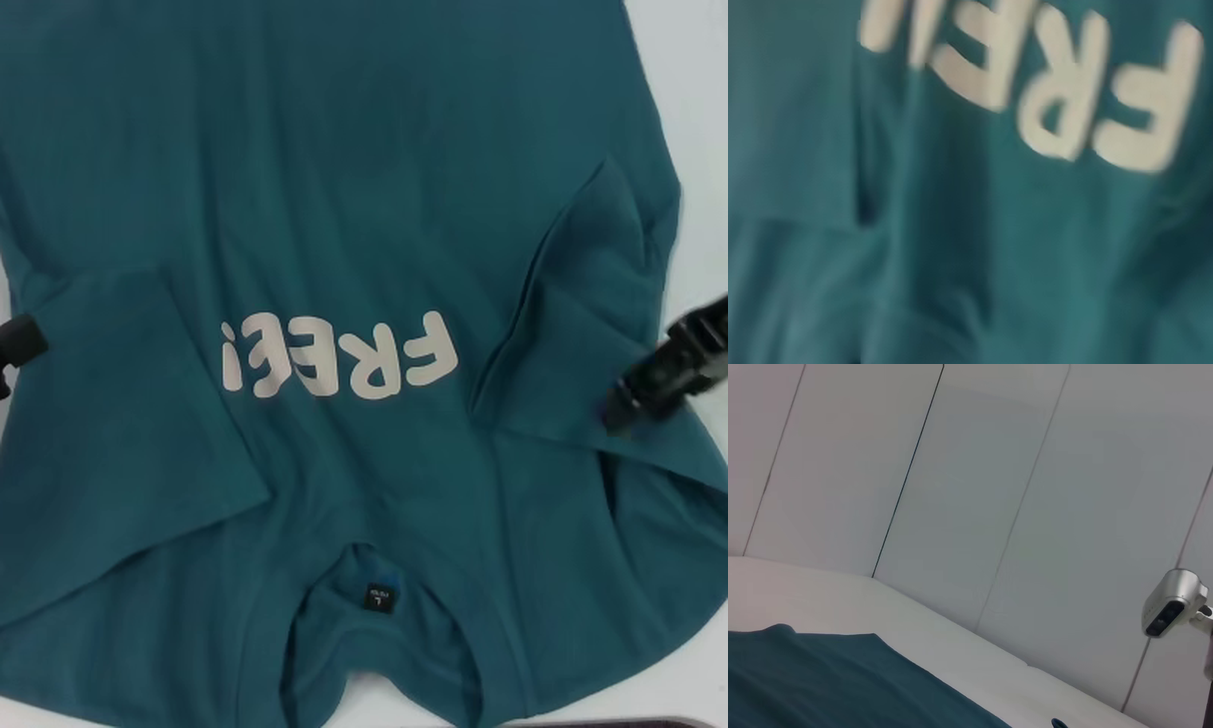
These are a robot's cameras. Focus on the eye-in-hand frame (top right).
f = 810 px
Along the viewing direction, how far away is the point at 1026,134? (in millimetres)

291

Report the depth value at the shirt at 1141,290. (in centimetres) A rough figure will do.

26

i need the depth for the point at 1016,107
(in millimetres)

294

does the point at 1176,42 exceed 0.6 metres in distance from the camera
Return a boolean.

false

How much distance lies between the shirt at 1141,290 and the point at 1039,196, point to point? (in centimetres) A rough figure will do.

5

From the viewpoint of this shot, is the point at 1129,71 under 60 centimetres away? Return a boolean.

true

